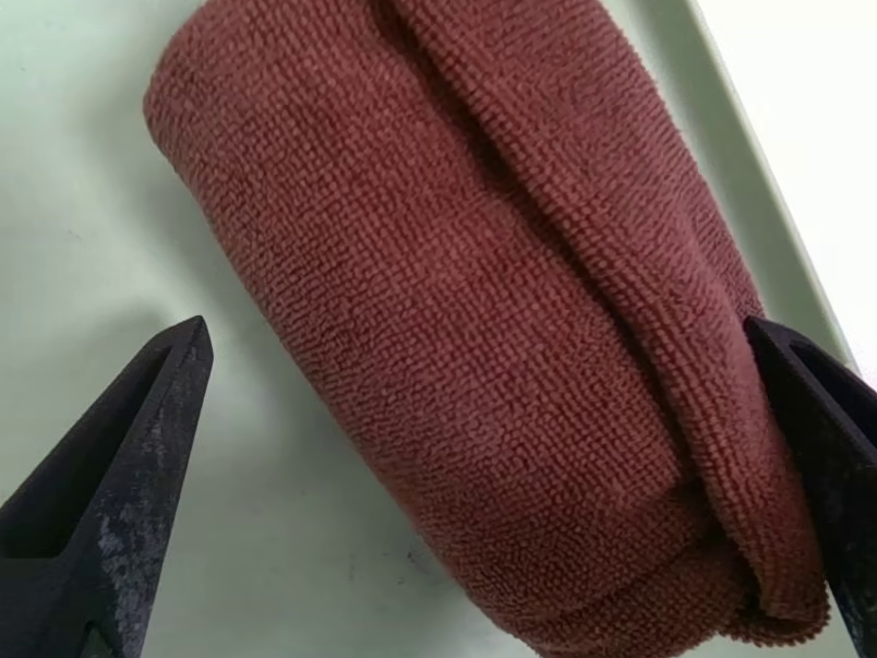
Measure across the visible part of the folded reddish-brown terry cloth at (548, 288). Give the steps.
Real size ≈ 7.2 cm
Endpoints: (338, 421), (708, 188)
Size in pixels = √((708 - 338)² + (421 - 188)²) = 437 px
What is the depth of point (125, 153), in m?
0.144
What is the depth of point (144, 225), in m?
0.144
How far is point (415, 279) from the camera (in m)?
0.103
